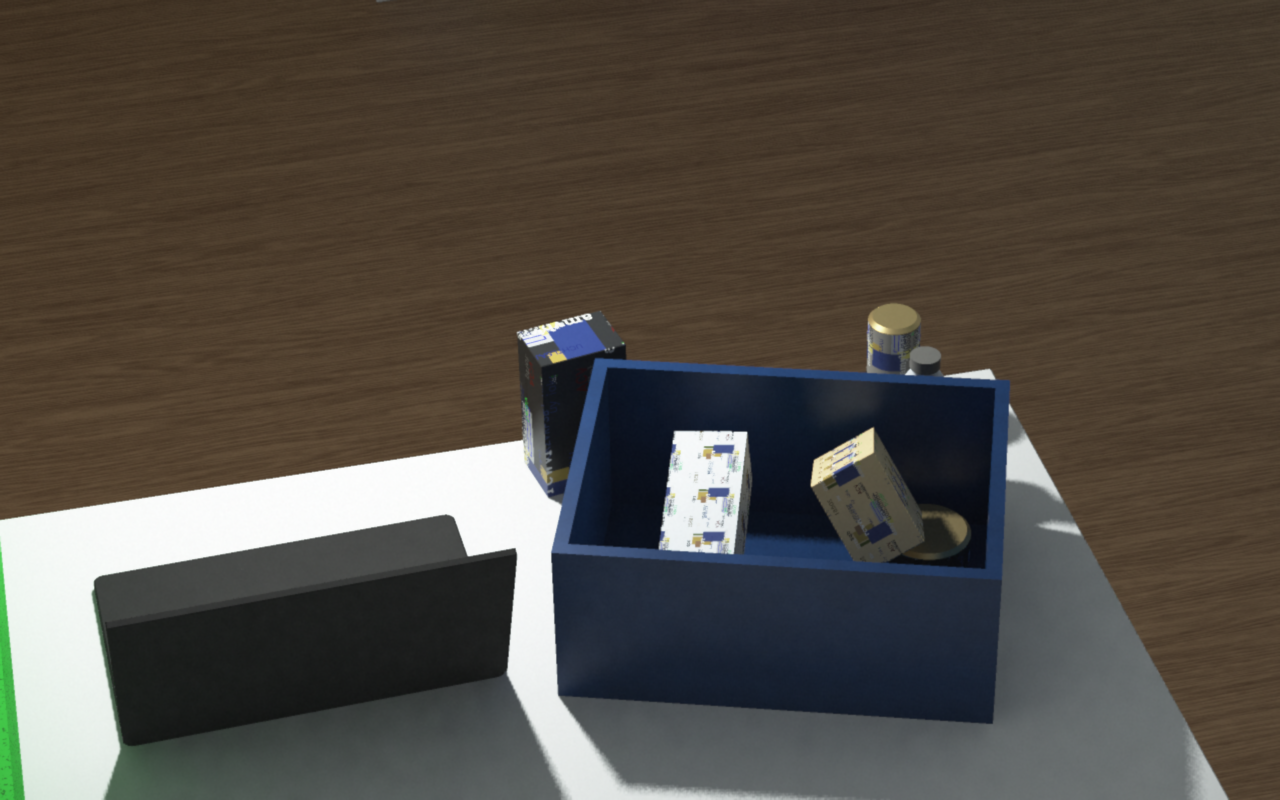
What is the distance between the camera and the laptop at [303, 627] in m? 2.68
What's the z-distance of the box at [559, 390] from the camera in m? 3.00
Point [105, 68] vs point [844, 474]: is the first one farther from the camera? yes
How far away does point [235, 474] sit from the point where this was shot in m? 4.48
